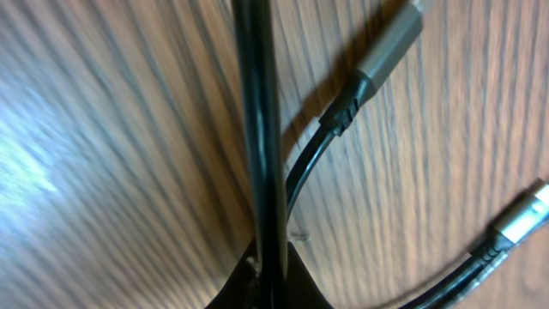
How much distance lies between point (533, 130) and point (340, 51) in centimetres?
9.0

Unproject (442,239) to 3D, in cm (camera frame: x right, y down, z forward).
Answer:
(7.3, 3.7, 12.0)

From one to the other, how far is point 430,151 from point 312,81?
0.172ft

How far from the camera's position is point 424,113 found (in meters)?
0.091

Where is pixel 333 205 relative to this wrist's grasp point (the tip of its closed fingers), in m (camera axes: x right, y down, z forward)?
(0.021, -0.016, 0.001)

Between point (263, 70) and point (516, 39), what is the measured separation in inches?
3.30

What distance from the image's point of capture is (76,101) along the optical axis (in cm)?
6.5

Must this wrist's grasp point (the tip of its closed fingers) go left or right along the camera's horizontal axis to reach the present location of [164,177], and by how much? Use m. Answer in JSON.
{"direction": "left", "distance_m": 0.030}

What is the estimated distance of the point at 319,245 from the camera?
0.338 feet

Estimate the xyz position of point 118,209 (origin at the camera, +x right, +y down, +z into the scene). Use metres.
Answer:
(-0.044, 0.015, 0.078)

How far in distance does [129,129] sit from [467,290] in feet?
0.528

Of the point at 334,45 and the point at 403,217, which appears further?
the point at 403,217

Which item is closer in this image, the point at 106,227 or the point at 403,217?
the point at 106,227

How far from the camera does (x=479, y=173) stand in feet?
0.356

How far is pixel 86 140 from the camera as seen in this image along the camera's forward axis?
0.069 metres

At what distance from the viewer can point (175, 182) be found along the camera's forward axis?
7.9 cm

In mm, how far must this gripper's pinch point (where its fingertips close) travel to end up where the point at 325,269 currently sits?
27

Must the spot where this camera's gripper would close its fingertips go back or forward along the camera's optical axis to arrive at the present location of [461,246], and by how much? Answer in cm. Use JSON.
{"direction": "forward", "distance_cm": 3.1}

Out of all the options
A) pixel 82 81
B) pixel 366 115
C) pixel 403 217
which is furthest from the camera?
pixel 403 217

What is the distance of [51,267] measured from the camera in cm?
8.0

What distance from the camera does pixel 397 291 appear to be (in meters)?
0.127

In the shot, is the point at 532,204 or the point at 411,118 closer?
the point at 411,118

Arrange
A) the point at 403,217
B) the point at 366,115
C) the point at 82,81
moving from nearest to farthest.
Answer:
the point at 82,81, the point at 366,115, the point at 403,217

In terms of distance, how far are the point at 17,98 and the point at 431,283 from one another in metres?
0.167

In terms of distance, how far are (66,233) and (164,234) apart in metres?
0.026

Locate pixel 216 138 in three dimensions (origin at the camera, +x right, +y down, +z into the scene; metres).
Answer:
(-0.016, -0.005, 0.077)

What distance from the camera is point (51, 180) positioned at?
0.070m
